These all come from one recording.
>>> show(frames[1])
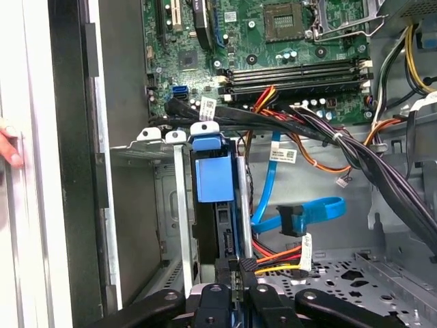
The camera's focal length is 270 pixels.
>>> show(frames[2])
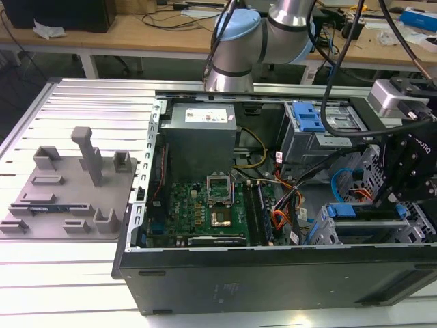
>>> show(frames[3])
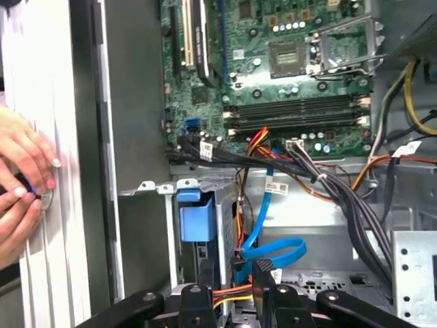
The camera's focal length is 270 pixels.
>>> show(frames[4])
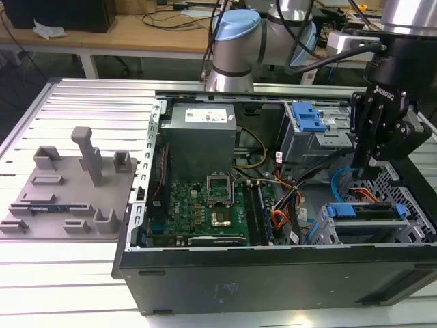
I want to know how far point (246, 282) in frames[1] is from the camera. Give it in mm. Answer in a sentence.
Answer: It's 127 millimetres away.
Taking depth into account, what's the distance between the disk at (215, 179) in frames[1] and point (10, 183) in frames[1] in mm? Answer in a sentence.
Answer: I'd say 317 millimetres.
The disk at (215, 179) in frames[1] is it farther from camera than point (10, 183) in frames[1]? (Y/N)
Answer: N
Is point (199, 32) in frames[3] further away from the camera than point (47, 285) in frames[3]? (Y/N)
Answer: N
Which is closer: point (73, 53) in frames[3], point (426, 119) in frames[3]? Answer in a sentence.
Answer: Point (73, 53) in frames[3] sits closer.
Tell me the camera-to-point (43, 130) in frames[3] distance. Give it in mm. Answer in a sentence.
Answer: It's about 428 millimetres away.
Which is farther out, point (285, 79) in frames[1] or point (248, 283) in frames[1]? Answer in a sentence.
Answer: Point (285, 79) in frames[1] lies farther out.
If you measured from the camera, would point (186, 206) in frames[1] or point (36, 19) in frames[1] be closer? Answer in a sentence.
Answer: Point (186, 206) in frames[1] is nearer.
